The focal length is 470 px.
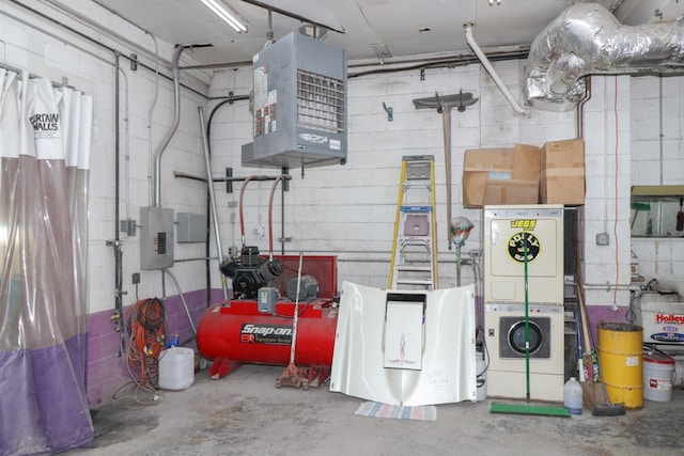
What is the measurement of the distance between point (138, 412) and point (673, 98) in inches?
234

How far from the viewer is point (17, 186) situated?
3131 mm

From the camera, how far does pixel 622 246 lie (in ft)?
14.6

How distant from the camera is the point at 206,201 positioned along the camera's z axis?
5.79 meters

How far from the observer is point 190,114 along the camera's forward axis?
5.52m

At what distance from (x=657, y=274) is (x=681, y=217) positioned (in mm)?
632

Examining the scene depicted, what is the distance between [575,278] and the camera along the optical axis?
432cm

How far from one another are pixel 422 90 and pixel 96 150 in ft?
10.9

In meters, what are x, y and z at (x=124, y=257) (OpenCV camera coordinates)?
(-1.98, 0.27, 4.32)

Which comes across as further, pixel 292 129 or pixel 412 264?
pixel 412 264

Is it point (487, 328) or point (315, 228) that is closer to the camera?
point (487, 328)

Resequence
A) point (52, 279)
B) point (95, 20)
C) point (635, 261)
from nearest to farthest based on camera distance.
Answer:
point (52, 279)
point (95, 20)
point (635, 261)

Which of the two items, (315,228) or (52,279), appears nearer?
(52,279)

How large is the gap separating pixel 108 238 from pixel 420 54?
3.70 meters

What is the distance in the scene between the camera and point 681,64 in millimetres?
3559

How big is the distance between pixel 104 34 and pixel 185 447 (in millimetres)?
3439

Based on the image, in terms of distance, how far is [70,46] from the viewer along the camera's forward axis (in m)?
3.76

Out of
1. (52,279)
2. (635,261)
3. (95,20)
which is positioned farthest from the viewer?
(635,261)

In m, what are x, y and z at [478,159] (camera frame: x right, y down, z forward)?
(1.31, -0.66, 4.57)

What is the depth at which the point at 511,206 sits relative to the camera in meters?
4.19

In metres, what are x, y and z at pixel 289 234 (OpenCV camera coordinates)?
(-0.62, 0.08, 5.59)

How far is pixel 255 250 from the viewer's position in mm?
4723

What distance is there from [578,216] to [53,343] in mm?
4498
